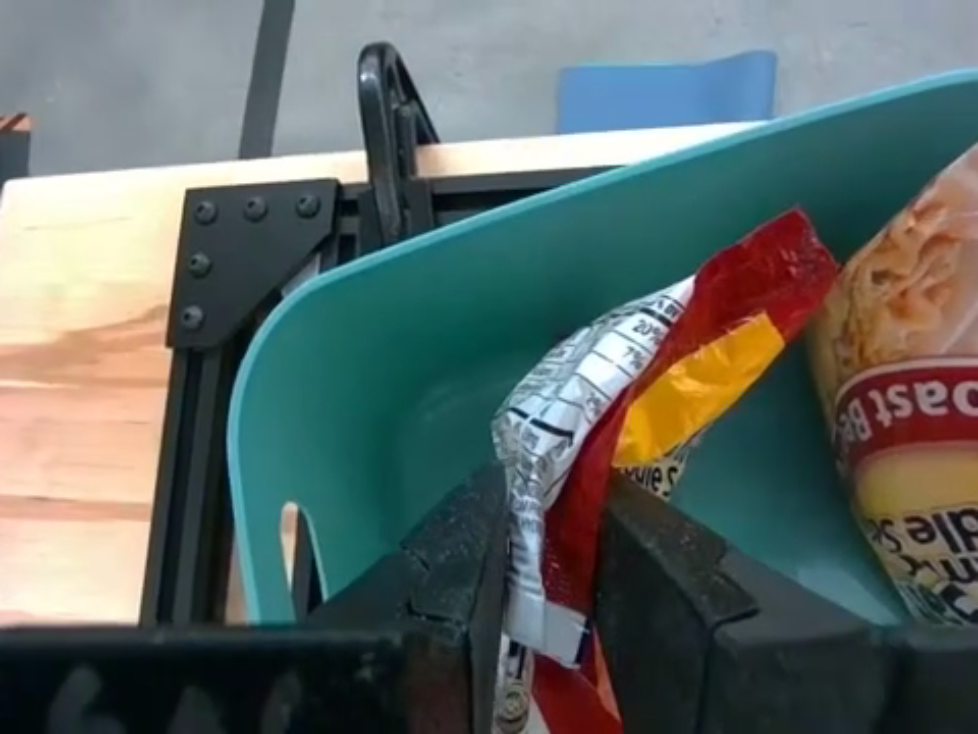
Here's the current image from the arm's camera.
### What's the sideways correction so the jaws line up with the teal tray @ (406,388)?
3.5 centimetres to the left

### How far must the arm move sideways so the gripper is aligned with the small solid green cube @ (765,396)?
I can't find the small solid green cube in this picture.

